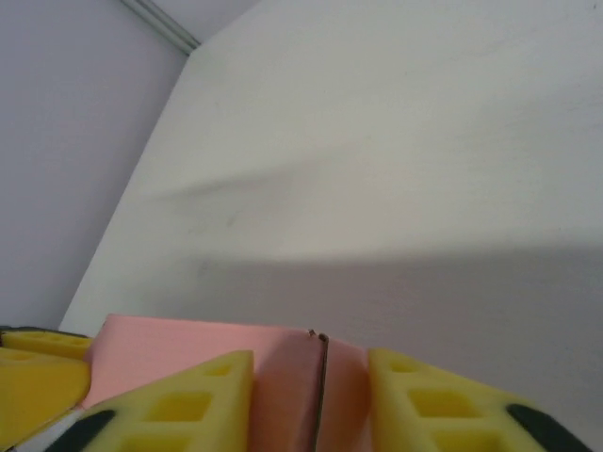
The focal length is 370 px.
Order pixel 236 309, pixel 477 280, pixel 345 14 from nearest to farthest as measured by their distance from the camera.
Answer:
pixel 477 280 < pixel 236 309 < pixel 345 14

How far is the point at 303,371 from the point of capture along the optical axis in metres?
0.08

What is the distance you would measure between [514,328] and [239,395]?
0.400ft

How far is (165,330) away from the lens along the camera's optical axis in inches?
5.03

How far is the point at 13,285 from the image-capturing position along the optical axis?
513 millimetres

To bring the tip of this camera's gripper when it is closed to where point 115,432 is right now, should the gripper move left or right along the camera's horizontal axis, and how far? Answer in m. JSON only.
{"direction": "left", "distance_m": 0.031}

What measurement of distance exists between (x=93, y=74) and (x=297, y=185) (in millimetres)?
504

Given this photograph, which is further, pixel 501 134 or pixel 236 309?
pixel 236 309

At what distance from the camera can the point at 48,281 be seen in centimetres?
54.2

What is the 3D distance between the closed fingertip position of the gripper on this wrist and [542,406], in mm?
97

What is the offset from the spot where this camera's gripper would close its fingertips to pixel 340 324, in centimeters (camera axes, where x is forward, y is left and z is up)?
(11.2, -2.0, -1.9)

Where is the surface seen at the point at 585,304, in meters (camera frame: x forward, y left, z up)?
(0.135, -0.104, -0.029)

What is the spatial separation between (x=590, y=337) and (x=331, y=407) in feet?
0.35

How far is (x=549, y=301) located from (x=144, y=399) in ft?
0.48

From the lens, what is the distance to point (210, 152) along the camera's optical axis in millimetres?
433

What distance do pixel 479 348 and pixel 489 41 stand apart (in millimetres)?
178

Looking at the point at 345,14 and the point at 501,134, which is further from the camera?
the point at 345,14

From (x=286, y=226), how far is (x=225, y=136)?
7.73 inches

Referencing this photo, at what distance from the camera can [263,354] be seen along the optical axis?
0.09 metres

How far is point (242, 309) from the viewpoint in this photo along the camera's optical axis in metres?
0.27

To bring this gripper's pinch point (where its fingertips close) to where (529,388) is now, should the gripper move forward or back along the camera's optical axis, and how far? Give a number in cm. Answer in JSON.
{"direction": "forward", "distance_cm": 4.2}

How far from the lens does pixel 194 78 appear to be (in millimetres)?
613

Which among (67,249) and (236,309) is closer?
(236,309)

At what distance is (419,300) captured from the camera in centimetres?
18.0

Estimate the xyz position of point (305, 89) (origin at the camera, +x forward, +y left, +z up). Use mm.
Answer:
(343, -2, 127)

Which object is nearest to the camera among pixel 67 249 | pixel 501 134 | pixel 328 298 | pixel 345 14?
pixel 501 134

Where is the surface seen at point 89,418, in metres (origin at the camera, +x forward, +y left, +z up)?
(0.063, 0.037, -0.033)
